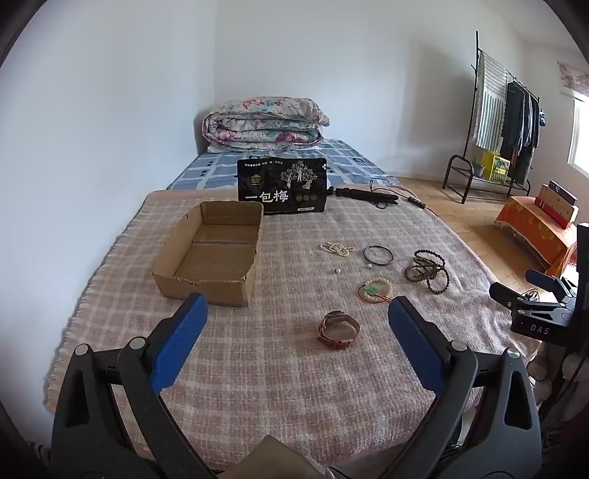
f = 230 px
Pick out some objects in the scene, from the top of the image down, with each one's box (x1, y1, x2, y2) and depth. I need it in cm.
folded floral quilt: [202, 97, 329, 151]; 119.8 cm
black snack bag: [237, 157, 327, 214]; 58.5 cm
cardboard box: [152, 201, 263, 306]; 45.5 cm
pearl necklace: [320, 242, 355, 257]; 49.0 cm
brown leather watch: [317, 311, 360, 350]; 32.3 cm

